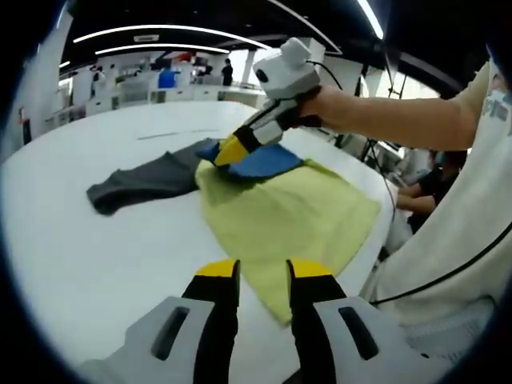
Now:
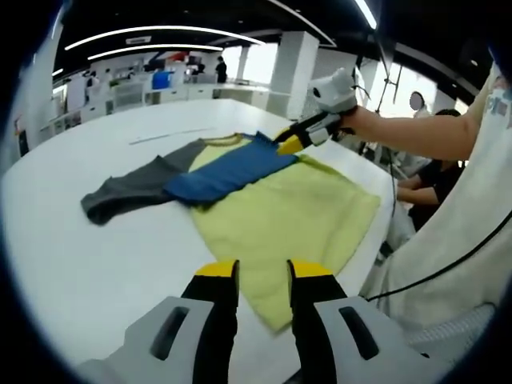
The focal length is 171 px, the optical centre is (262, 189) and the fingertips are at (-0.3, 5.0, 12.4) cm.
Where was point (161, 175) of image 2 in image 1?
[169, 170]
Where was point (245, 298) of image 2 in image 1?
[253, 290]
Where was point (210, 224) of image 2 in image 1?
[218, 220]
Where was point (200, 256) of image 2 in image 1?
[208, 250]
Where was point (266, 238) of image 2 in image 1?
[272, 235]
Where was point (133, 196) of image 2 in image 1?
[141, 189]
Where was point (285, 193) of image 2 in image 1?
[288, 194]
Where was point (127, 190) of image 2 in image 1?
[135, 183]
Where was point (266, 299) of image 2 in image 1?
[272, 292]
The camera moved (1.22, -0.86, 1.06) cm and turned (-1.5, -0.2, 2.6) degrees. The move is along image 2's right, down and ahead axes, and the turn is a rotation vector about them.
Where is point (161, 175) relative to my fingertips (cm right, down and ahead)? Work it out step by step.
In image 1: (169, 170)
Lens distortion: too large to triangulate
Depth by eye ~ 28.1 cm
Right of the camera ~ -19.3 cm
Down from the camera ~ -2.6 cm
From the fingertips = (right, down, depth) - fingertips = (-19.3, -2.6, 28.1) - (-0.3, 5.0, 12.4) = (-19.0, -7.6, 15.7) cm
Is that point where the fingertips would close? no
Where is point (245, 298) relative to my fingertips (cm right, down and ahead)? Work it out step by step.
In image 1: (253, 290)
Lens distortion: too large to triangulate
Depth by eye ~ 15.3 cm
Right of the camera ~ -1.9 cm
Down from the camera ~ 11.5 cm
From the fingertips = (right, down, depth) - fingertips = (-1.9, 11.5, 15.3) - (-0.3, 5.0, 12.4) = (-1.6, 6.5, 2.9) cm
Is that point where the fingertips would close? no
